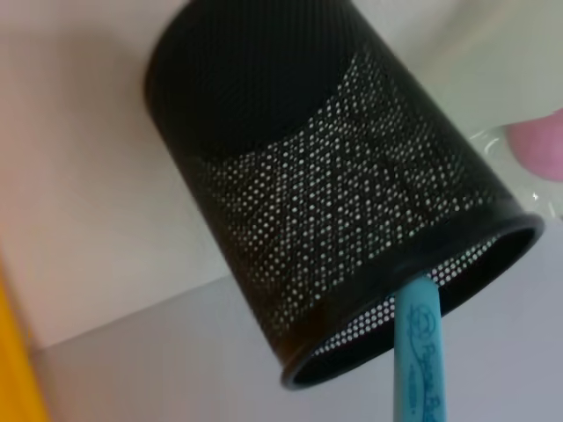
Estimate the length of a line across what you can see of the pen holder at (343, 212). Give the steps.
Real span: about 7.2 cm
Edges: (205, 218), (435, 104)
Span in the image = sqrt((435 - 205)^2 + (218 - 104)^2) = 257 px
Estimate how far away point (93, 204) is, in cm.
21.0
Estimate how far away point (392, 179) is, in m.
0.126
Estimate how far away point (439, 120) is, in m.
0.141
